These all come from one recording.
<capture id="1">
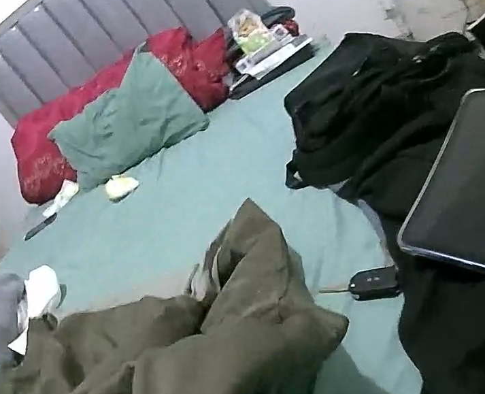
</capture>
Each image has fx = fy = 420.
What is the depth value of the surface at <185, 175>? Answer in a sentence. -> The camera sees the surface at <185, 175> at a depth of 108 centimetres.
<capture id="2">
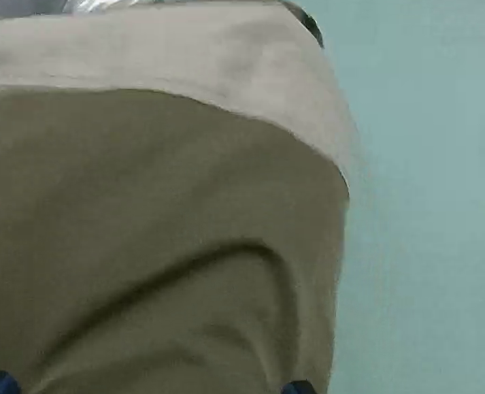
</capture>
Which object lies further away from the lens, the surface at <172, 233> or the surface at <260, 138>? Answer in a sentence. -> For the surface at <172, 233> versus the surface at <260, 138>, the deeper object is the surface at <260, 138>.
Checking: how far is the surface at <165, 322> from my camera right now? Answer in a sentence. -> The camera is separated from the surface at <165, 322> by 11 centimetres.
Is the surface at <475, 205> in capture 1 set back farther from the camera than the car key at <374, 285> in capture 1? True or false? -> False.
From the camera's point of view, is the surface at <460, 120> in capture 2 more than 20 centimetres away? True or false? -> True.
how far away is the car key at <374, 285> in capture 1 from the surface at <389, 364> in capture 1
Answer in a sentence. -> A string stretched from the surface at <389, 364> in capture 1 to the car key at <374, 285> in capture 1 would measure 11 centimetres.
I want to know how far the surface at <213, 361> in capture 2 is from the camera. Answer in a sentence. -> The range from the camera to the surface at <213, 361> in capture 2 is 11 centimetres.
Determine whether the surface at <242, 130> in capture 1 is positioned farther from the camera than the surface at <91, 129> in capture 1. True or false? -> False.
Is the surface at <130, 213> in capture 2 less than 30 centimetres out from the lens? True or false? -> True.
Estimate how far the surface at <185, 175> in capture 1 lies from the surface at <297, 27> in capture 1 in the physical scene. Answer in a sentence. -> As the crow flies, the surface at <297, 27> in capture 1 to the surface at <185, 175> in capture 1 is 96 centimetres.
